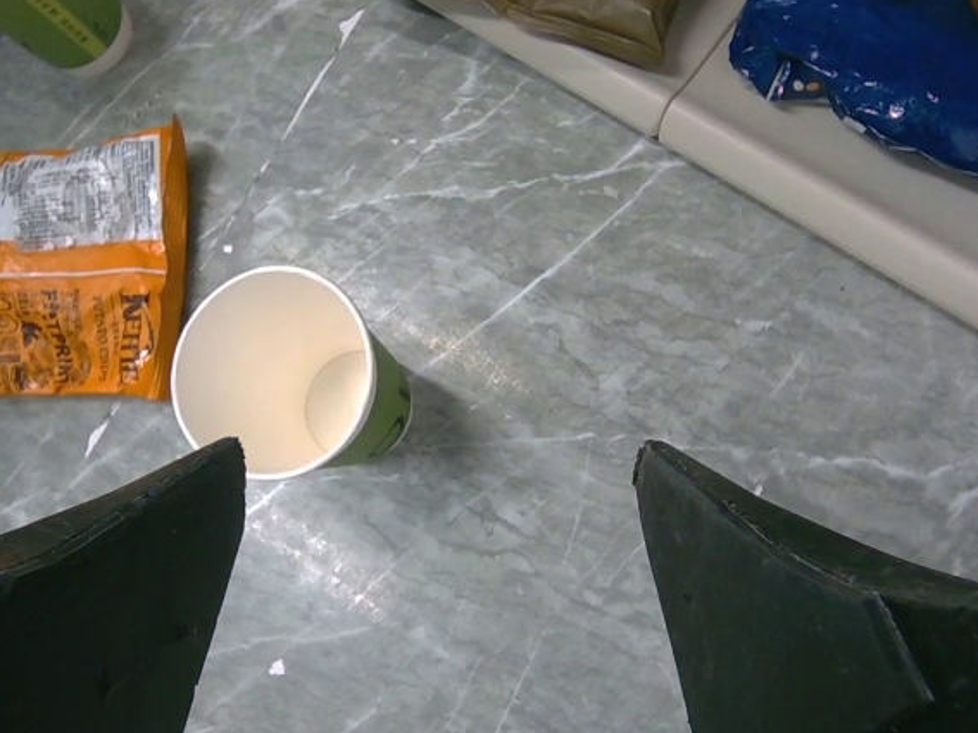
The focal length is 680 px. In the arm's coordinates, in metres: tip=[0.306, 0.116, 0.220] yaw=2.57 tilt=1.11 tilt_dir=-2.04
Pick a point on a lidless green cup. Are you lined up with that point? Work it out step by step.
Lidless green cup: pixel (282, 368)
Going straight down, the gripper lands at: (542, 495)
Offset right in the picture ~ -0.127 m
Offset up in the picture ~ 0.063 m
Picture right, in the arm's axes = (cos(yaw), sin(yaw)) = (cos(2.57), sin(2.57)) = (-0.841, 0.541)
Picture up, in the arm's axes = (-sin(yaw), cos(yaw)) = (-0.541, -0.841)
Move = offset right * picture right + offset up * picture up = -0.127 * (-0.841, 0.541) + 0.063 * (-0.541, -0.841) = (0.073, -0.122) m
Goal = tip + move = (0.306, 0.116) + (0.073, -0.122) = (0.379, -0.006) m
Length of the move = sqrt(0.073**2 + (-0.122)**2) = 0.142 m
Lined up (within 0.02 m)? 0.142 >= 0.02, so no
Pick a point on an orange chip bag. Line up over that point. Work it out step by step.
Orange chip bag: pixel (43, 259)
Going straight down, the gripper lands at: (542, 495)
Offset right in the picture ~ -0.290 m
Offset up in the picture ~ 0.138 m
Picture right, in the arm's axes = (cos(yaw), sin(yaw)) = (cos(2.57), sin(2.57)) = (-0.841, 0.541)
Picture up, in the arm's axes = (-sin(yaw), cos(yaw)) = (-0.541, -0.841)
Move = offset right * picture right + offset up * picture up = -0.290 * (-0.841, 0.541) + 0.138 * (-0.541, -0.841) = (0.169, -0.273) m
Goal = tip + move = (0.306, 0.116) + (0.169, -0.273) = (0.475, -0.157) m
Length of the move = sqrt(0.169**2 + (-0.273)**2) = 0.321 m
Lined up before the move (within 0.02 m)? 0.321 >= 0.02, so no
